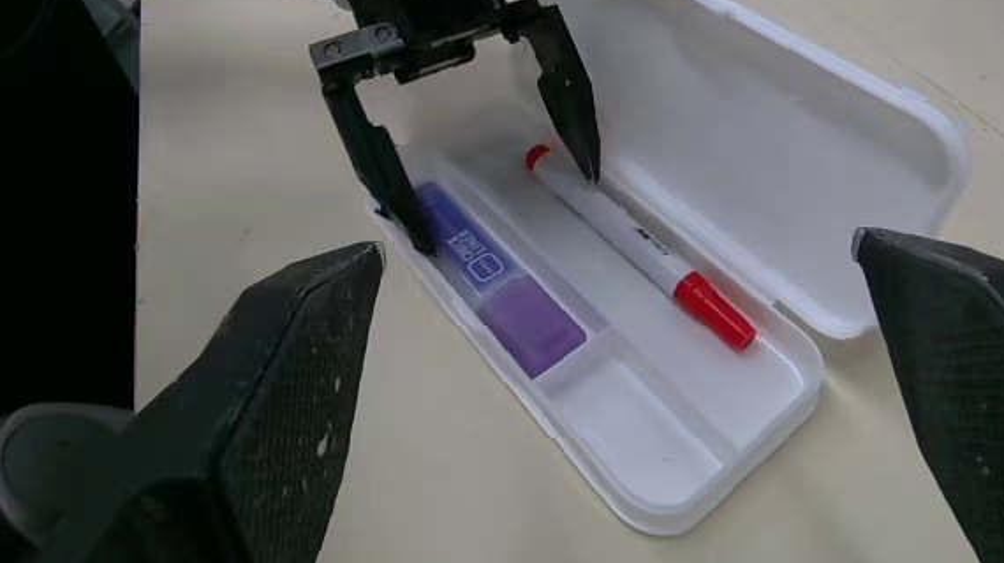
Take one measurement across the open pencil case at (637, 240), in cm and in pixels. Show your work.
Actual size ≈ 15.5 cm
Edge pixels: (530, 413), (773, 23)
Size in pixels = sqrt((773 - 530)^2 + (413 - 23)^2) = 460 px
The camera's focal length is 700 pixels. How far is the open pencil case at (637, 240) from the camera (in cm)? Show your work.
Distance from the camera = focal length * actual size / size in pixels = 700 * 15.5 / 460 = 23.6 cm
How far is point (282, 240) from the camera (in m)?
0.296
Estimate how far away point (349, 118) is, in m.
0.255
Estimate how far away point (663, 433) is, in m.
0.236
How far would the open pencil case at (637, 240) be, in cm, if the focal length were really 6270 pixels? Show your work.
Distance from the camera = focal length * actual size / size in pixels = 6270 * 15.5 / 460 = 211.3 cm
